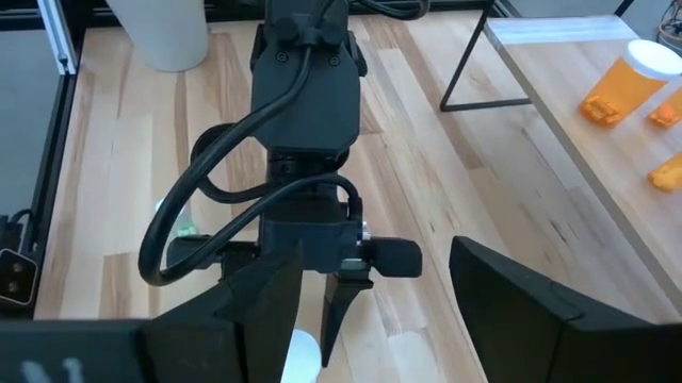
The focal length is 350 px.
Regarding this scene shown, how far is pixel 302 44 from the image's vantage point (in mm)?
182

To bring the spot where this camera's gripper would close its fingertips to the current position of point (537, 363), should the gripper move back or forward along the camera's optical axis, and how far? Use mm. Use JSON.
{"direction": "back", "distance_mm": 44}

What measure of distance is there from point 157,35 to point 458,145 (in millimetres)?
433

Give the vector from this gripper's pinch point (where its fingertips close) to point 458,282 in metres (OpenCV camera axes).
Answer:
(0.022, 0.007, -0.011)

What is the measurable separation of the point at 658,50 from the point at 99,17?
70.7 cm

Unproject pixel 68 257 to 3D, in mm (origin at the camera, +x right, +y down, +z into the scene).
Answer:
(-281, 65, 348)

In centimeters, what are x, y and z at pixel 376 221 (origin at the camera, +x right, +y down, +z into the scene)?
(3.7, 3.3, 41.1)

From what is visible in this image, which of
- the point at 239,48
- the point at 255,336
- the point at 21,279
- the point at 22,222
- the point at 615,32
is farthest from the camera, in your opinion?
the point at 239,48

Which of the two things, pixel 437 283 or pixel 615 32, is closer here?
pixel 437 283

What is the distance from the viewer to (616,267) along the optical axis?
0.416m

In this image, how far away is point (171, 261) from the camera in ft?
0.738

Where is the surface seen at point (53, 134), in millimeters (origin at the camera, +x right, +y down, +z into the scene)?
(-361, -73, 424)

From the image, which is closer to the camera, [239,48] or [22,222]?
[22,222]

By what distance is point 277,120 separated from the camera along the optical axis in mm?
181

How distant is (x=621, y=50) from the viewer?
405 millimetres

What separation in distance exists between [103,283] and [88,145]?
0.187 metres

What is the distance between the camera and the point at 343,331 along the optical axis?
1.118 feet

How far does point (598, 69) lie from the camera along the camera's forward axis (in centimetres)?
37.9

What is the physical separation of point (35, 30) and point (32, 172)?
0.904ft

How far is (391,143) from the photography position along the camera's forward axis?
1.579 feet

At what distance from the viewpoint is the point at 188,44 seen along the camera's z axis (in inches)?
18.89

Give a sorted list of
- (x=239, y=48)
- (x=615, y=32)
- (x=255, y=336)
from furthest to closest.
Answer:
(x=239, y=48), (x=615, y=32), (x=255, y=336)

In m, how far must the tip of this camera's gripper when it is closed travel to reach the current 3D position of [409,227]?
0.311

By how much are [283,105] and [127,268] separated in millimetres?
284

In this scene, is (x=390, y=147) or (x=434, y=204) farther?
(x=390, y=147)

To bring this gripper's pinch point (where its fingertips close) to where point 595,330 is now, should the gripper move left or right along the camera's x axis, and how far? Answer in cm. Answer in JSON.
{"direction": "right", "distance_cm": 2.8}

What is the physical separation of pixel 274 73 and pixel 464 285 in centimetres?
14.2
